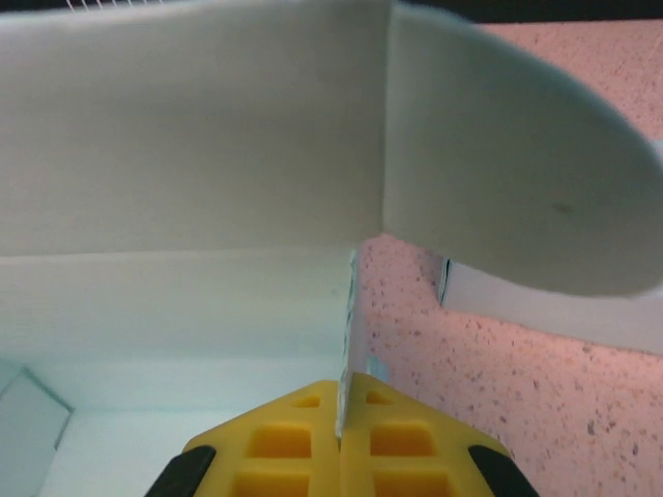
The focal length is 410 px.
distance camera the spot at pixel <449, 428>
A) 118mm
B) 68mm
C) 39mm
B
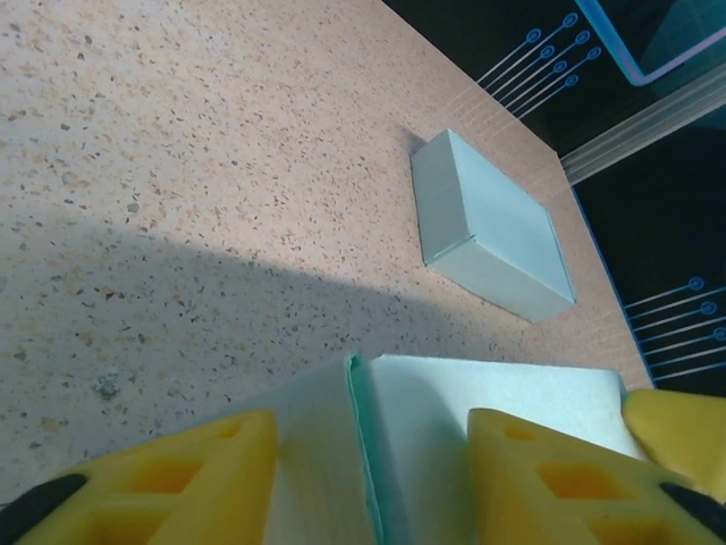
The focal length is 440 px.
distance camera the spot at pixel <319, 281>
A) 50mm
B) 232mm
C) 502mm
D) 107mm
B
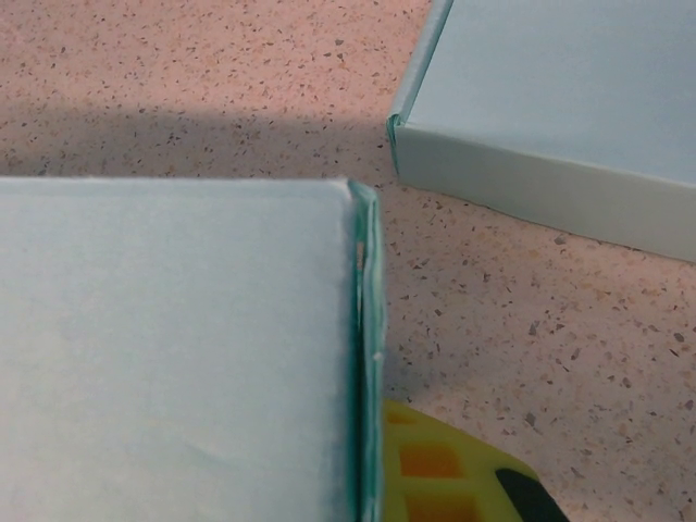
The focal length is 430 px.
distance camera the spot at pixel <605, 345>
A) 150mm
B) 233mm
A
